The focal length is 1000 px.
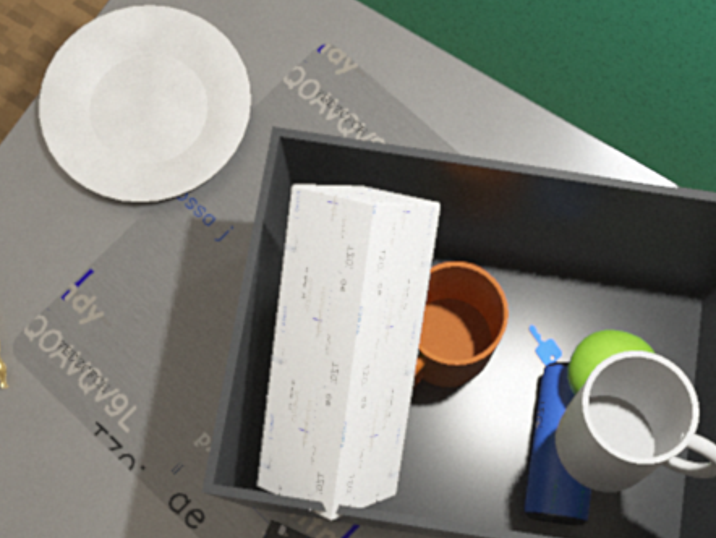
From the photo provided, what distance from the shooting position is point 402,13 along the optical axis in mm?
1450

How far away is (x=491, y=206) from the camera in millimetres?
785

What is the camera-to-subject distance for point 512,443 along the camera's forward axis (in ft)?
2.86

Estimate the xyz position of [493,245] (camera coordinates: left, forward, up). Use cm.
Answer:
(-11.8, 87.5, 2.0)

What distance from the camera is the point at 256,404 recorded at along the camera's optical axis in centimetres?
79.1

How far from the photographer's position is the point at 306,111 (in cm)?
96.7

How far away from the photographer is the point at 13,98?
6.244ft

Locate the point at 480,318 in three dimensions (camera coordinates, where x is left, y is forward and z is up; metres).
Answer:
(-0.110, 0.899, -0.045)

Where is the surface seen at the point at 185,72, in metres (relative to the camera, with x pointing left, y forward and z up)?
(0.163, 0.977, 0.185)

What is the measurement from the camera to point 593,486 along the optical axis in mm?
732

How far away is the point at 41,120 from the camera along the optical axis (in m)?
0.95

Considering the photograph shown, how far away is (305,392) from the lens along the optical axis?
25.76 inches
